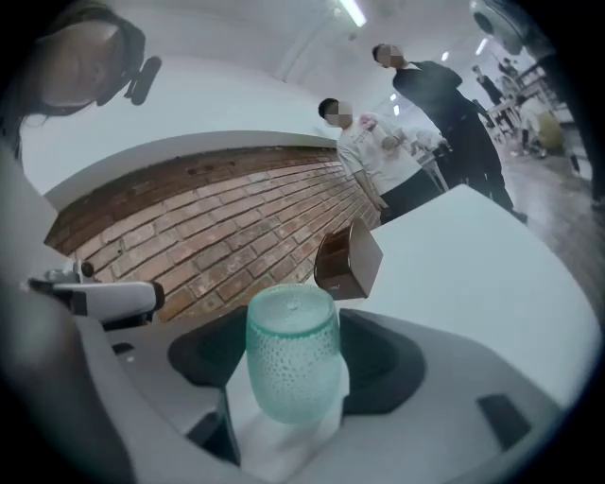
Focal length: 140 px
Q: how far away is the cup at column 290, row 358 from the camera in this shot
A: Somewhere near 6.8 cm.
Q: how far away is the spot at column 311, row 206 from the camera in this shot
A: Somewhere near 74.7 cm.
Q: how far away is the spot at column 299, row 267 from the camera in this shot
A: Somewhere near 56.5 cm.
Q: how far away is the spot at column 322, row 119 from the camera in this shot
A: Somewhere near 115.8 cm.
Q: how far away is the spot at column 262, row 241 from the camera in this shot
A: Somewhere near 52.1 cm.
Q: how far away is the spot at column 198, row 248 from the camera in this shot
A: Somewhere near 39.3 cm.
